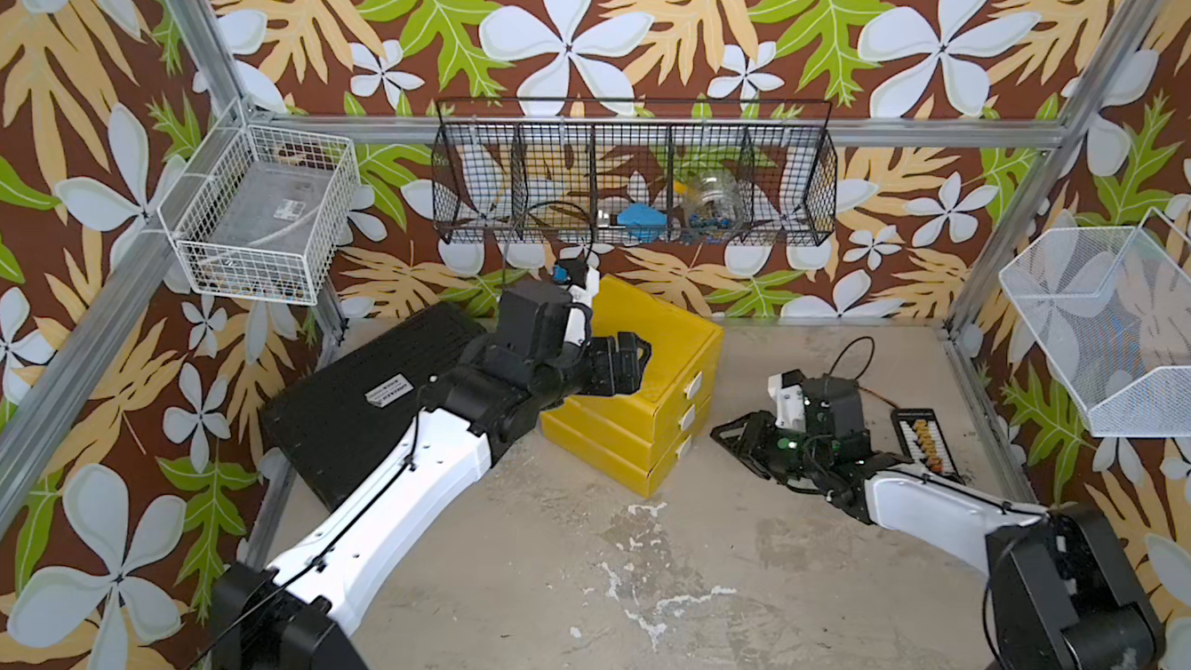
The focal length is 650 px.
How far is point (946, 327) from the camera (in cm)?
126.3
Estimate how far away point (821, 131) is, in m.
0.931
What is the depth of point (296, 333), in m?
1.150
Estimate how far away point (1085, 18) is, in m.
0.855
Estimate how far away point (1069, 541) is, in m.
0.521
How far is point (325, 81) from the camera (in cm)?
91.4
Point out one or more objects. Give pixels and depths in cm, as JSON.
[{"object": "white wire basket", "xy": [259, 213], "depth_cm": 87.1}, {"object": "blue object in basket", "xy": [644, 223], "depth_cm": 95.7}, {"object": "white mesh basket", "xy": [1149, 338], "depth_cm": 81.9}, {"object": "black wire basket", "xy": [537, 171], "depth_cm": 99.2}, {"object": "clear jar in basket", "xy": [715, 207], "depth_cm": 99.5}]
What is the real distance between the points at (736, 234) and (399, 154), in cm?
52.9
